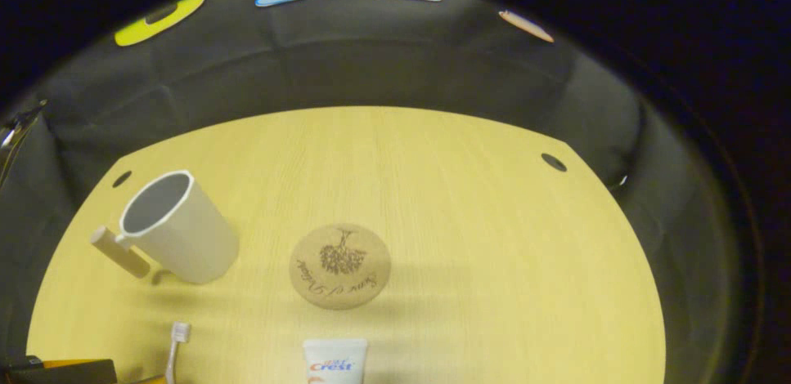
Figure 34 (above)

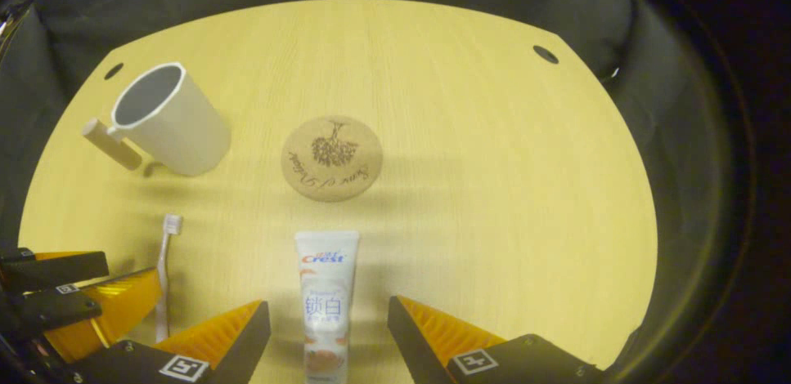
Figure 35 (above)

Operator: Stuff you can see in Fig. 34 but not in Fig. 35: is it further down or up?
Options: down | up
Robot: up
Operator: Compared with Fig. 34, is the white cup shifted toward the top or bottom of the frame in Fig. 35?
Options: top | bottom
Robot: top
